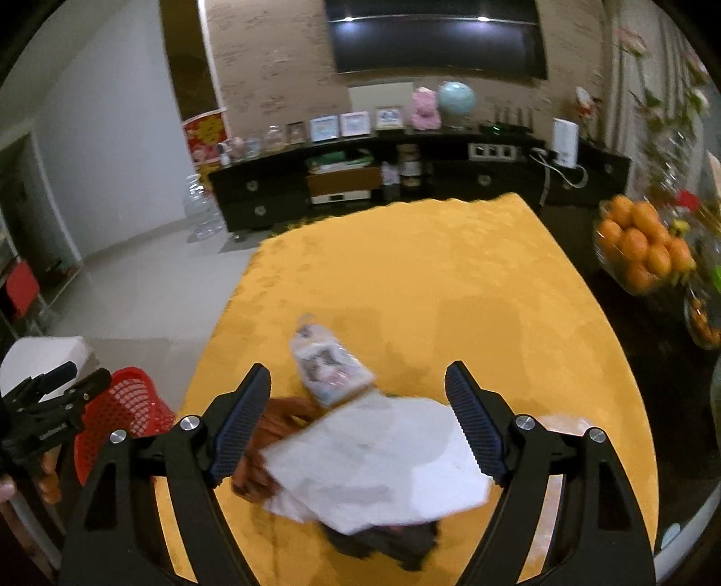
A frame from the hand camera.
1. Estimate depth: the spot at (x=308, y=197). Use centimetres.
131.4 centimetres
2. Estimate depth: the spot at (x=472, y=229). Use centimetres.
45.8 centimetres
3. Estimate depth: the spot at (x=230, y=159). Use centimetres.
124.5 centimetres
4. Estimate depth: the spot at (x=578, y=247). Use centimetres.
39.2 centimetres
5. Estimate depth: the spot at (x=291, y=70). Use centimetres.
118.0 centimetres
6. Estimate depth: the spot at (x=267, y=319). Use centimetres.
35.5 centimetres
